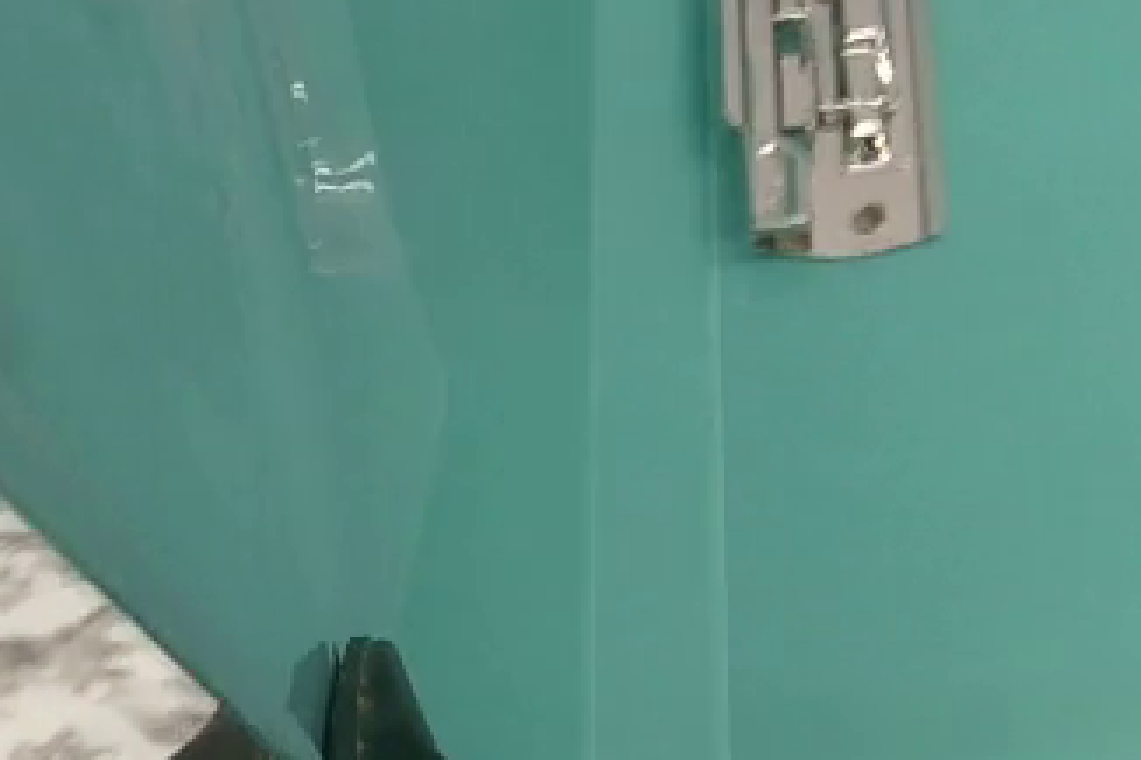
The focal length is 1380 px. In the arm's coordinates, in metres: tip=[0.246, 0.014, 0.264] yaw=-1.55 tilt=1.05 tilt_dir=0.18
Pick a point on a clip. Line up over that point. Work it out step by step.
Clip: pixel (820, 1)
Where the gripper would land: (464, 671)
Offset right in the picture: about 0.056 m
Offset up in the picture: about 0.102 m
Picture right, in the arm's axes = (cos(yaw), sin(yaw)) = (cos(-1.55), sin(-1.55)) = (0.021, -1.000)
Picture up, in the arm's axes = (-sin(yaw), cos(yaw)) = (1.000, 0.021)
Move = offset right * picture right + offset up * picture up = 0.056 * (0.021, -1.000) + 0.102 * (1.000, 0.021) = (0.103, -0.054) m
New position = tip + move = (0.246, 0.014) + (0.103, -0.054) = (0.349, -0.040) m
Length of the move = sqrt(0.103^2 + (-0.054)^2) = 0.116 m
Already lined up (within 0.02 m)? 0.116 >= 0.02, so no
